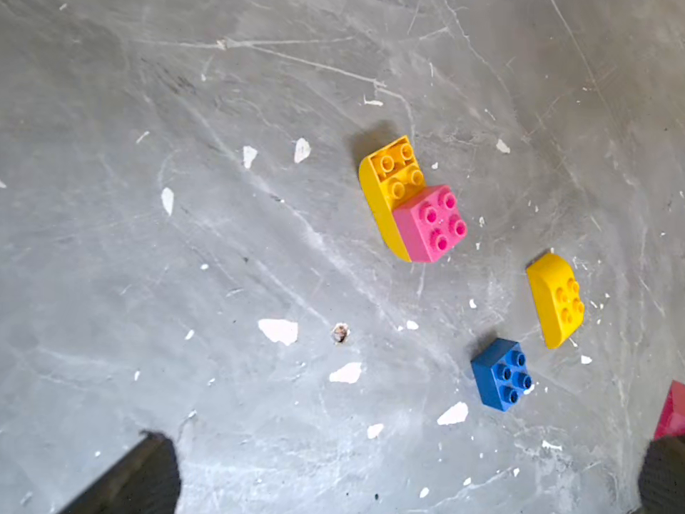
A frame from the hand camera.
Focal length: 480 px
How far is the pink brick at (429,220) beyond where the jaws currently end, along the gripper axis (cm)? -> About 16.6 centimetres
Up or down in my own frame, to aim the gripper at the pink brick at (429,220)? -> Down
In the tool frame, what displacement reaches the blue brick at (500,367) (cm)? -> 6.5 centimetres right; 15.2 centimetres down; 17.1 centimetres forward
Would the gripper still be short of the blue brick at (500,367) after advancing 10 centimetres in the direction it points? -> Yes
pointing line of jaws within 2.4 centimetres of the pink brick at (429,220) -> No
